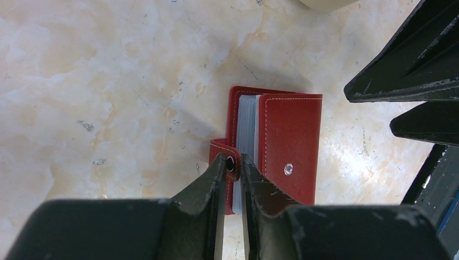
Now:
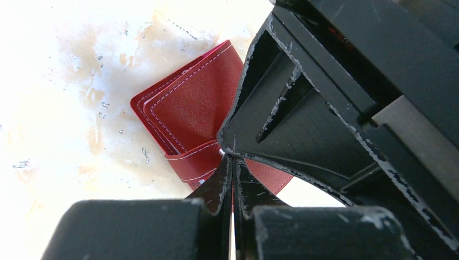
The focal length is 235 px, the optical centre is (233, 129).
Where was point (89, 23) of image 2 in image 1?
[178, 54]
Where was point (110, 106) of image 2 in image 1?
[179, 124]
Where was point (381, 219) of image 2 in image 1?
on the gripper
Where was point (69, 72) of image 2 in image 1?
[154, 91]
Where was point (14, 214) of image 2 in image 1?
hidden
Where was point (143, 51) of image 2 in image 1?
[214, 82]
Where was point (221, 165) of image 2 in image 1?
on the gripper
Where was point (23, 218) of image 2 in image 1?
hidden
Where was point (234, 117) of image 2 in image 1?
moved
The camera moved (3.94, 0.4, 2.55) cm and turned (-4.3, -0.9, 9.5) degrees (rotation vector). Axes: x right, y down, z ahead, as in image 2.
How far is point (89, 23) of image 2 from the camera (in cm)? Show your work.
In image 1: (178, 54)
Lens distortion: small
With the camera's turn undone = (178, 54) rotated by (4.3, 0.9, -9.5) degrees = (167, 45)
Parallax in x = 167 - 89 = 78 px
Pixels from centre = 167 - 233 = -66 px
Depth = (focal length * move right - pixels from centre * move ahead) / parallax = (235 * 3.94 - (-66) * 2.55) / 78 = (925.9 - (-168.3)) / 78 = 1094.2 / 78 = 14.0 cm
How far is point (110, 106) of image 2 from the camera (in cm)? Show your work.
In image 1: (179, 124)
Lens distortion: small
With the camera's turn undone = (179, 124) rotated by (4.3, 0.9, -9.5) degrees = (181, 115)
Parallax in x = 181 - 110 = 71 px
Pixels from centre = 181 - 233 = -52 px
Depth = (focal length * move right - pixels from centre * move ahead) / parallax = (235 * 3.94 - (-52) * 2.55) / 71 = (925.9 - (-132.6)) / 71 = 1058.5 / 71 = 14.9 cm
